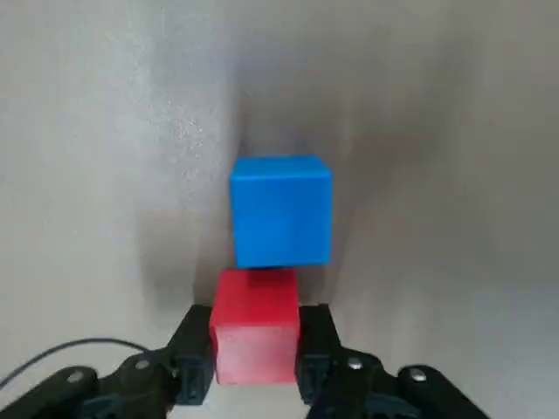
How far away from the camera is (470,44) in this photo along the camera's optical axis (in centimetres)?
13.6

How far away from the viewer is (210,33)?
0.426 feet

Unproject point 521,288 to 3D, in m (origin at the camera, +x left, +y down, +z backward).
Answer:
(-0.126, 0.040, -0.176)

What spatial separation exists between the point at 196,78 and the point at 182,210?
0.186 feet

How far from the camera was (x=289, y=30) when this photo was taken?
131 mm

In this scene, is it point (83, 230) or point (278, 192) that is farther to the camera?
point (83, 230)

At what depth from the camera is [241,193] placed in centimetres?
11.5

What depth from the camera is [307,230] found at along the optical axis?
12.0cm

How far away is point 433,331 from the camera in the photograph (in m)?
0.18

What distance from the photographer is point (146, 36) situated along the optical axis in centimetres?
12.9

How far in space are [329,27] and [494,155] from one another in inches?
3.66

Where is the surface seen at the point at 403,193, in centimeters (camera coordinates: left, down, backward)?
(-5.6, -0.9, -15.5)

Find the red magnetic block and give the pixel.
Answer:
[256,339]

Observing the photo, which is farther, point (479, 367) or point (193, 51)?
point (479, 367)

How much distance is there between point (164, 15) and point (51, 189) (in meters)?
0.09

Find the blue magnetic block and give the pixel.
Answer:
(280,210)

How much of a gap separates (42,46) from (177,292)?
0.384ft

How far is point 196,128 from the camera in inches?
5.56
